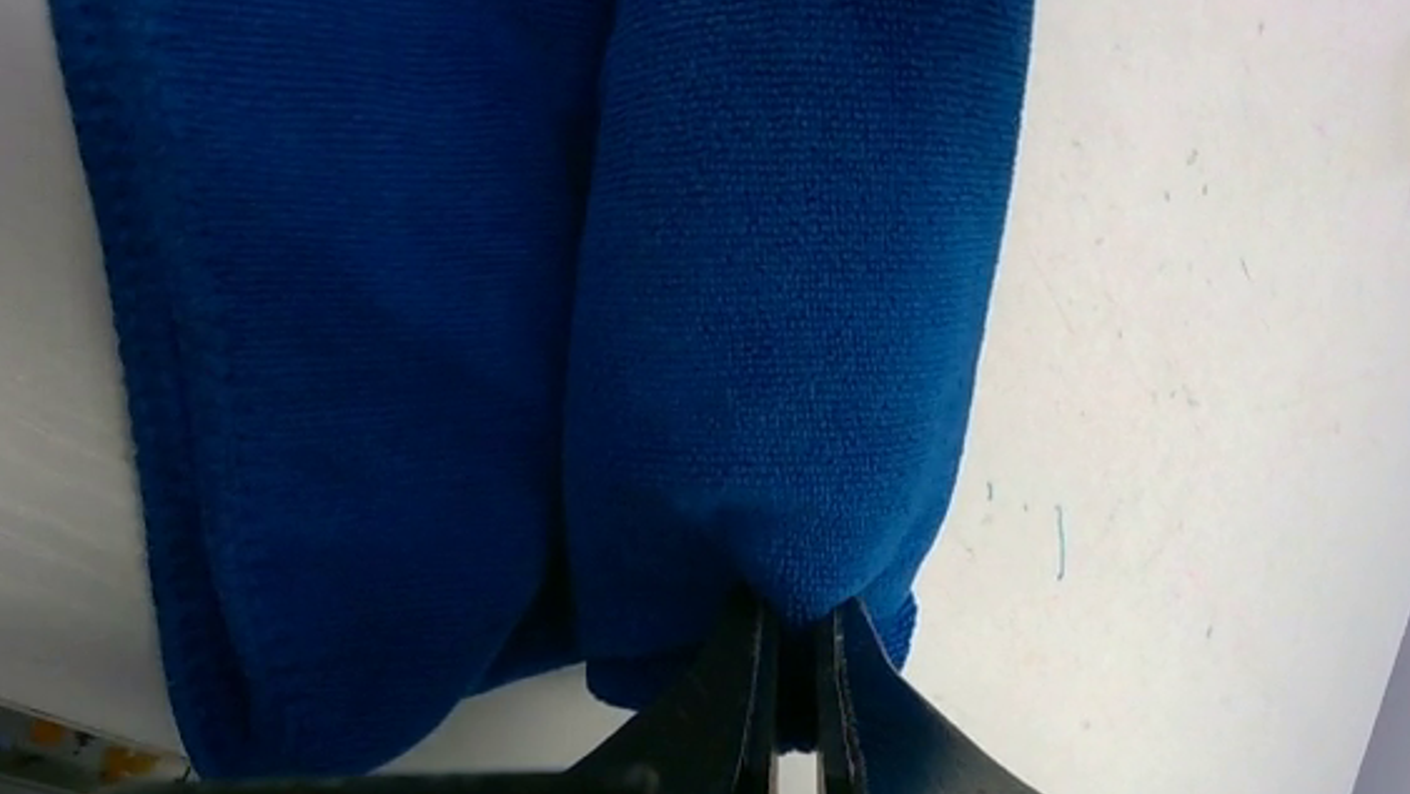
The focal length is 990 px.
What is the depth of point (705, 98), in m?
0.121
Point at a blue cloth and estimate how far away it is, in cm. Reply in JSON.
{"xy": [549, 214], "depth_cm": 15.1}
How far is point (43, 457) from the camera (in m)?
0.119
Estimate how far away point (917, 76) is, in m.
0.120
